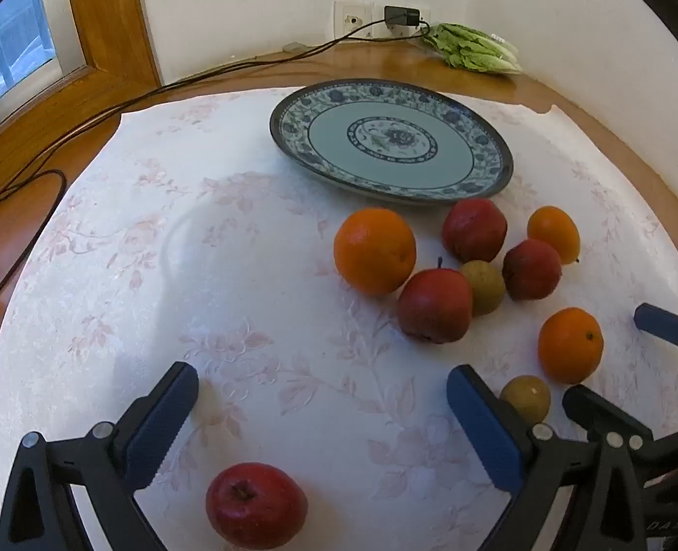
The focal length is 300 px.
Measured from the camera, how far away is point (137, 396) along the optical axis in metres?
0.097

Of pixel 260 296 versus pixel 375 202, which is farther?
pixel 375 202

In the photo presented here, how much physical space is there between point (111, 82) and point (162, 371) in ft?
1.453

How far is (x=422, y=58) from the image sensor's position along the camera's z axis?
421mm

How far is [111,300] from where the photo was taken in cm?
12.2

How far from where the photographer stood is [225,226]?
152 mm

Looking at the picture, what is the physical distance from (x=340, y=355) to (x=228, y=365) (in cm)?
4.5

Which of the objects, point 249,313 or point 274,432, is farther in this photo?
point 249,313

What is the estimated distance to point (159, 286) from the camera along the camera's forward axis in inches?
5.08

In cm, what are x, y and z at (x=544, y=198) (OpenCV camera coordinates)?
(16.0, -5.9, 18.7)

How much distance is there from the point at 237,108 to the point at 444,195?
0.706 ft

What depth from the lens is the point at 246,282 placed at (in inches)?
5.25

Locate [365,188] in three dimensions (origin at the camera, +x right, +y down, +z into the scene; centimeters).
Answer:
(1.4, -4.3, 14.6)

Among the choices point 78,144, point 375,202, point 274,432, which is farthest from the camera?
point 78,144

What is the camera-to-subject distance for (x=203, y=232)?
0.150m

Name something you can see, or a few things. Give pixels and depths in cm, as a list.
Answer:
- plate (294, 139): 18.8 cm
- lone red apple (257, 504): 6.4 cm

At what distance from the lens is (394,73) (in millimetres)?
347

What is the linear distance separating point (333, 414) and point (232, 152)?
7.24 inches
